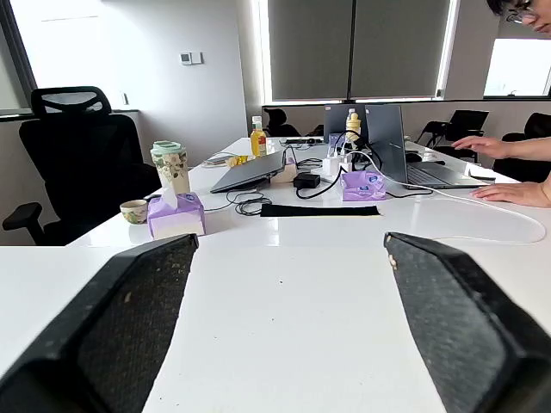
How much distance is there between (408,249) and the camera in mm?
80

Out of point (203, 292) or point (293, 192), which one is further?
point (293, 192)

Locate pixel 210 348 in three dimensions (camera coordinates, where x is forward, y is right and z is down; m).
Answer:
(0.287, -0.081, 0.138)

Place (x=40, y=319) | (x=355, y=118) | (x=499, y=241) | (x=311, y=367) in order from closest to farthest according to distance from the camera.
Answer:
(x=311, y=367) < (x=40, y=319) < (x=499, y=241) < (x=355, y=118)

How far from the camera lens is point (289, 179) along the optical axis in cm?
86.2

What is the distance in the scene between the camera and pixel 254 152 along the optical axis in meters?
1.138

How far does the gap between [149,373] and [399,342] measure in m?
0.289

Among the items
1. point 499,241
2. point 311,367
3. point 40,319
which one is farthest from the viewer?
point 499,241

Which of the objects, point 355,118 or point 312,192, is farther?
point 355,118

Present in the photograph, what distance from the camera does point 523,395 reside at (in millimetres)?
45

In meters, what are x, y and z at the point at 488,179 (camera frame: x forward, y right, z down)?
(0.846, 0.657, -0.142)

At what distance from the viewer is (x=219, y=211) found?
653 mm

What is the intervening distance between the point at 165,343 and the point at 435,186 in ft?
2.833

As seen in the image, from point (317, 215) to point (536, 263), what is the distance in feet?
1.296

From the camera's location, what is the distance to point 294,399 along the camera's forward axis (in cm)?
23.6

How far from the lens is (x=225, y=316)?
331mm

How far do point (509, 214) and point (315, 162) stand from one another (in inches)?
27.78

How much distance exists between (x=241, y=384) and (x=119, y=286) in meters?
0.236

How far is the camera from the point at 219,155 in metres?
1.329

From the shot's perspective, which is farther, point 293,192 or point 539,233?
point 293,192

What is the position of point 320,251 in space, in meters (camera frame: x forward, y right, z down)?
(0.469, 0.065, 0.051)

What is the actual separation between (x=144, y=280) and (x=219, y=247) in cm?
43.5

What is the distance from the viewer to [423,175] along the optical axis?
88.4cm
